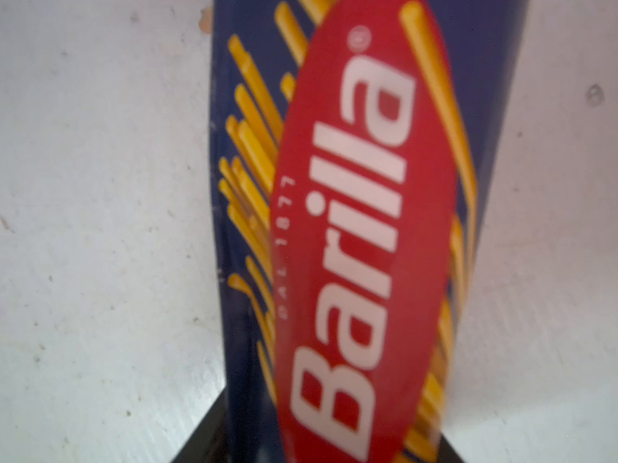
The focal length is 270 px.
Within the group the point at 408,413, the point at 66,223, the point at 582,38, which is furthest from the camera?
the point at 66,223

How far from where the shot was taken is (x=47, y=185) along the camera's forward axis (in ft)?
0.341

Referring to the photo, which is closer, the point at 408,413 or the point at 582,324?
the point at 408,413

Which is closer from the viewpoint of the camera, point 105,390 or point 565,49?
point 565,49

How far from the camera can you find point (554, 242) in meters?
0.090

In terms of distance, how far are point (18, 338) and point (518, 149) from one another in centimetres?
20.2

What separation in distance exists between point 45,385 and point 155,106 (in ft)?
0.389

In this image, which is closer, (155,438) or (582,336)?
(582,336)

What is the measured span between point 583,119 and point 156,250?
15.1 cm

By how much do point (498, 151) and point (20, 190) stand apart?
174mm

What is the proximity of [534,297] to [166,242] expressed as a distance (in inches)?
5.20

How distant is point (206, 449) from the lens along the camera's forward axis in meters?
0.063

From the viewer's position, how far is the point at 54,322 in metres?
0.111

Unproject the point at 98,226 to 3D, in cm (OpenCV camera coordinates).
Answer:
(-8.0, -0.2, 10.4)

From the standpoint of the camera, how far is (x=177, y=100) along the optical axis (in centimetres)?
9.6

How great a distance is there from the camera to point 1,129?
0.338ft

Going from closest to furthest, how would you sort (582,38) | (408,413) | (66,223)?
(408,413)
(582,38)
(66,223)

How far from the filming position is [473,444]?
10.1cm

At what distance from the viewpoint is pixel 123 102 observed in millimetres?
98

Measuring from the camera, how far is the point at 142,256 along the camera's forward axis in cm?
10.4

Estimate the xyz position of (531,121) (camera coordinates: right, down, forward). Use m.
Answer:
(0.071, -0.033, 0.087)

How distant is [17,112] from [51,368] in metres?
0.096

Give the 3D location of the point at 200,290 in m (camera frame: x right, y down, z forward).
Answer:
(-0.042, 0.021, 0.104)
